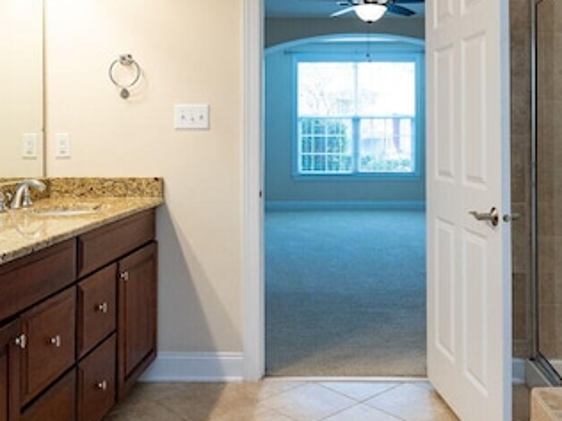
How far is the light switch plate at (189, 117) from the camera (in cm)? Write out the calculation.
Edges: (173, 117), (210, 117)
Actual size ≈ 17.4 cm
Size in pixels = 210 - 173 = 37 px
Focal length ≈ 620 px
Depth = focal length · actual size / size in pixels = 620 · 17.4 / 37 = 291.6 cm
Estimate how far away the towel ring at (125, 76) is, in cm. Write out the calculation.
Edges: (110, 61), (131, 95)
Actual size ≈ 19.1 cm
Size in pixels = √((131 - 110)² + (95 - 61)²) = 40 px
Depth = focal length · actual size / size in pixels = 620 · 19.1 / 40 = 296.1 cm
